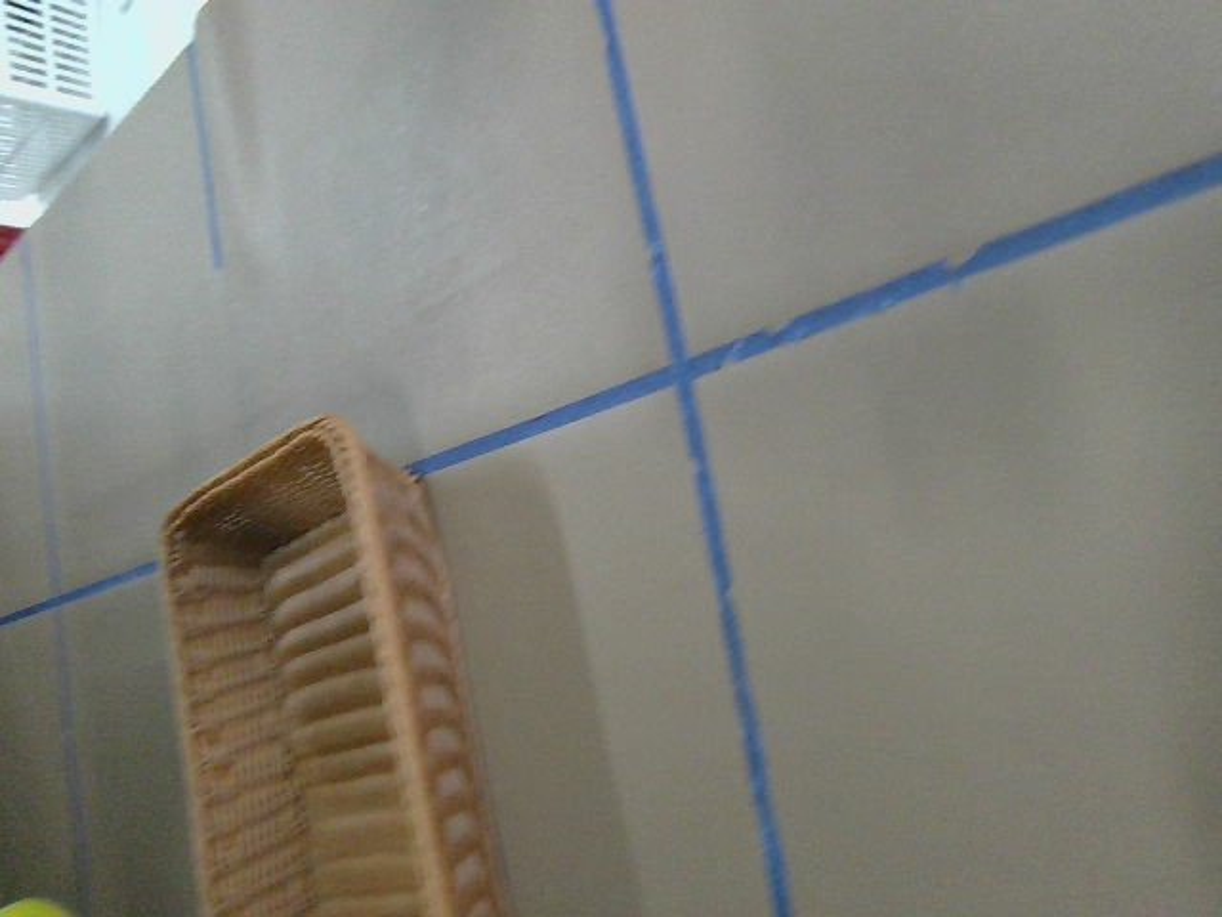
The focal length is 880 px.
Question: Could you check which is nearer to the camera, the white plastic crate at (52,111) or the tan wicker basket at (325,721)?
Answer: The tan wicker basket

